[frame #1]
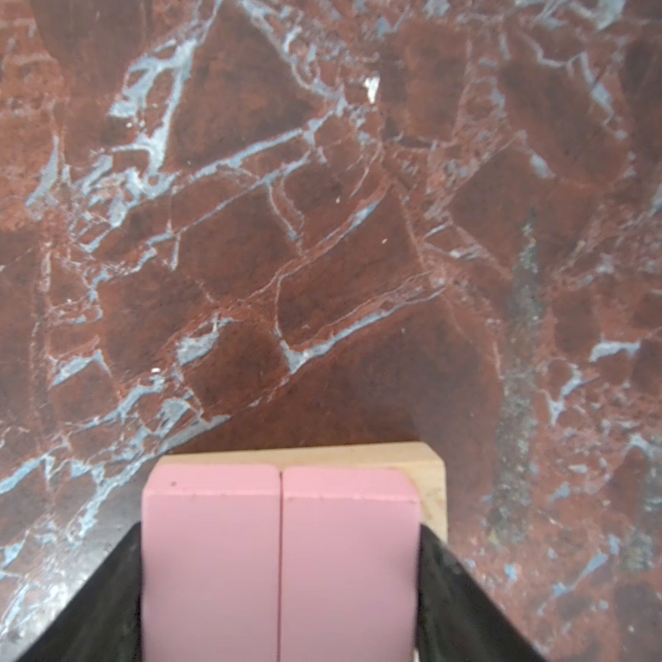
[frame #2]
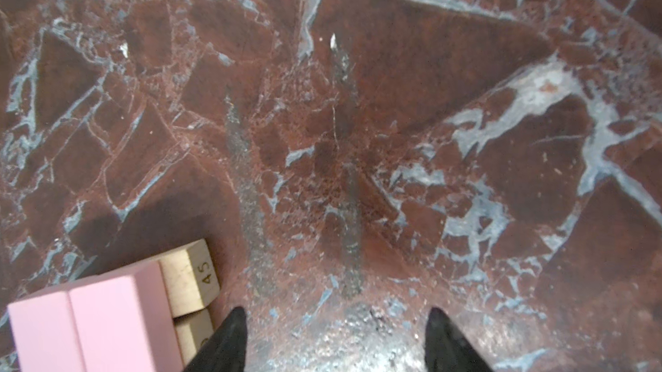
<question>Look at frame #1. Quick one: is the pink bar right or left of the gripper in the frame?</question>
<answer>Left</answer>
